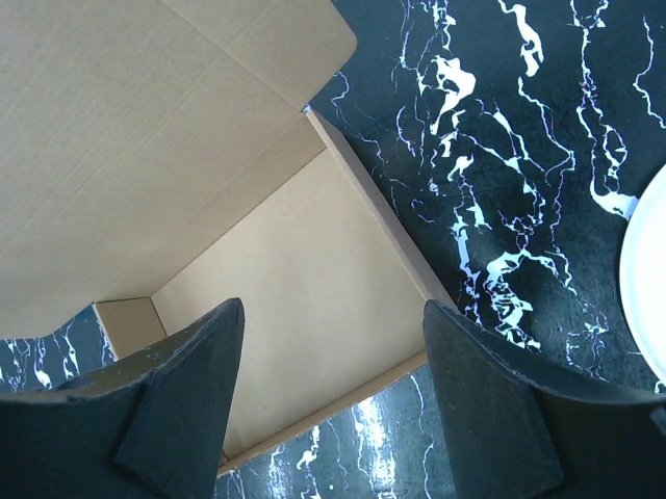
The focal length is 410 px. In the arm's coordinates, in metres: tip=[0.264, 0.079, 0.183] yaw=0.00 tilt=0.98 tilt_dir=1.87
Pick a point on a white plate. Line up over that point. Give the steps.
White plate: pixel (643, 246)
Going straight down, the gripper lands at: (429, 288)
Offset right in the picture: about 0.131 m
Offset up in the picture: about 0.026 m
Picture right, in the arm's axes = (cos(yaw), sin(yaw)) = (cos(0.00), sin(0.00)) = (1.000, 0.000)
Picture up, in the arm's axes = (-sin(yaw), cos(yaw)) = (0.000, 1.000)
Move = offset right * picture right + offset up * picture up = 0.131 * (1.000, 0.000) + 0.026 * (0.000, 1.000) = (0.131, 0.026) m
New position = tip + move = (0.264, 0.079) + (0.131, 0.026) = (0.395, 0.105) m
Length of the move = sqrt(0.131^2 + 0.026^2) = 0.134 m
Lined up already (within 0.02 m)? 0.134 >= 0.02, so no
